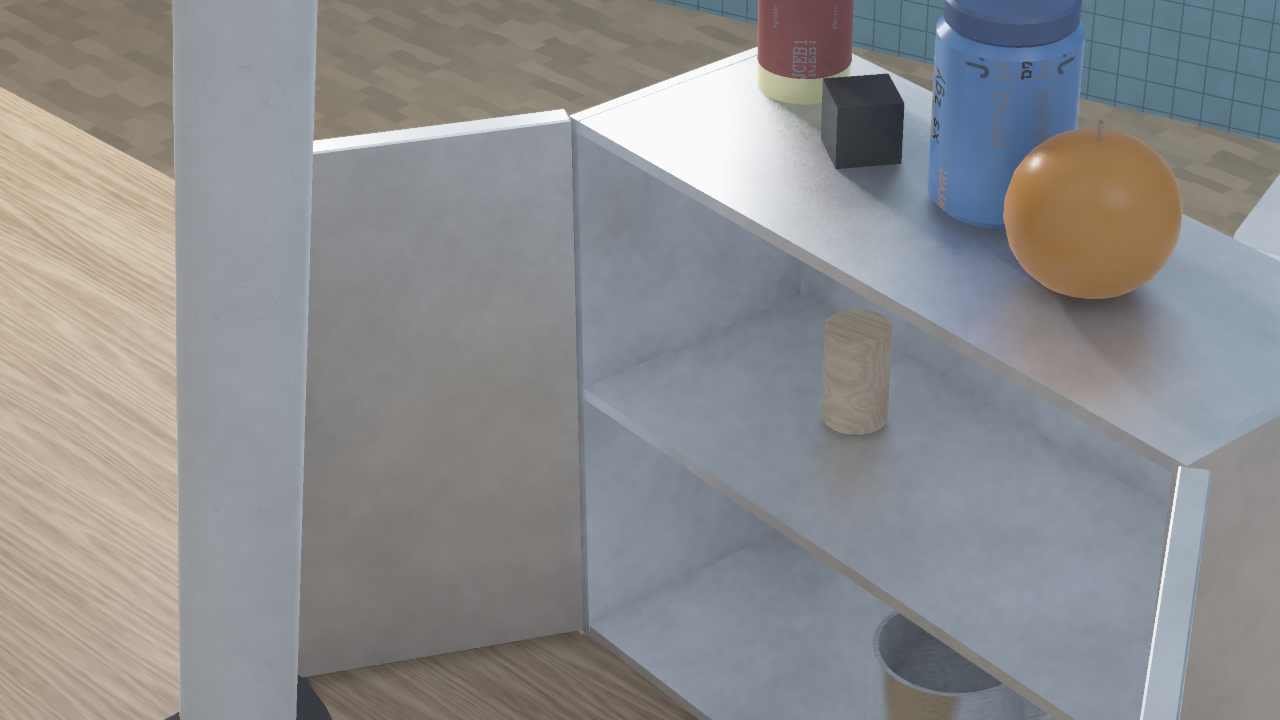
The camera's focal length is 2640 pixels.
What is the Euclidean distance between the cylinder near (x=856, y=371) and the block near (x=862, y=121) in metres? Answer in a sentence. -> The vector from the cylinder near (x=856, y=371) to the block near (x=862, y=121) has a length of 0.15m.
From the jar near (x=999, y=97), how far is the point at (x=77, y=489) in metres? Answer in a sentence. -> The estimated distance from the point at (x=77, y=489) to the jar near (x=999, y=97) is 0.74m.
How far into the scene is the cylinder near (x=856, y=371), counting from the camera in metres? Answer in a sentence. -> The cylinder near (x=856, y=371) sits 1.42m from the camera.
